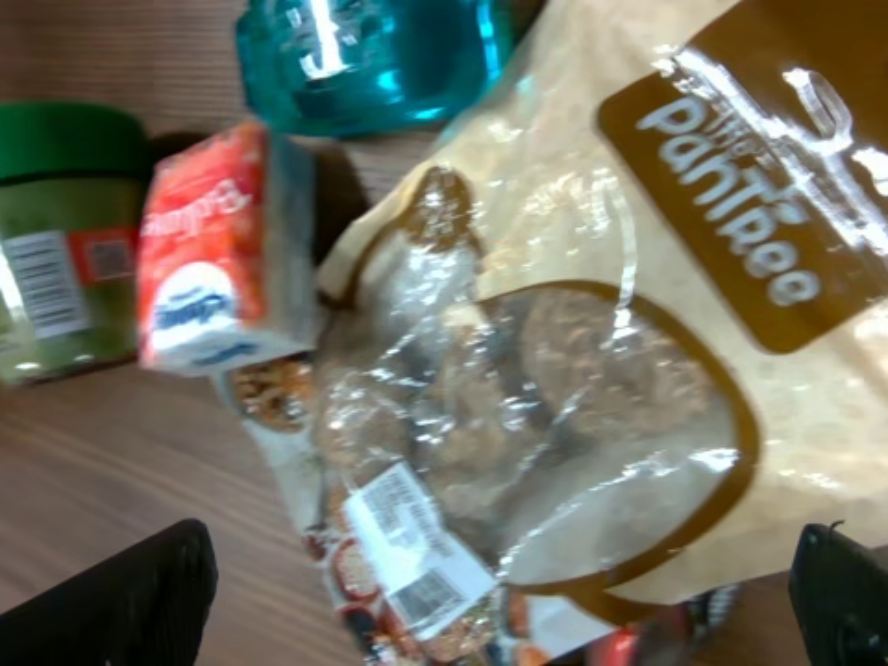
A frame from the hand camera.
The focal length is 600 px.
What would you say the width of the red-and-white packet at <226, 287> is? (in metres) 0.053m
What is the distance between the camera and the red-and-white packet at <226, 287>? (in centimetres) 17.0cm
